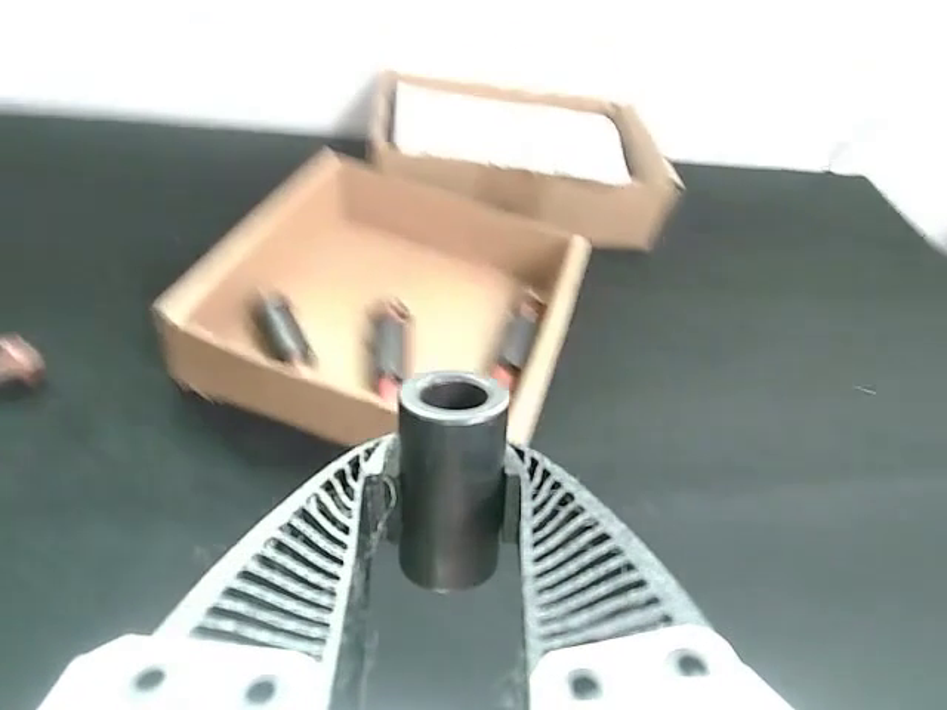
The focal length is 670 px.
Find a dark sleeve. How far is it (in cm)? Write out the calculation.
Position in the image: (452, 496)
Opposite edges: (450, 589), (454, 372)
Span in pixels = sqrt((454 - 450)^2 + (589 - 372)^2) = 217 px
Real span: about 4.1 cm
Depth = focal length * real span / span in pixels = 670 * 4.1 / 217 = 12.7 cm
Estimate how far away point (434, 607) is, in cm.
26.2
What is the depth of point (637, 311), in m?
0.406
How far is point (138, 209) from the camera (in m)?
0.390
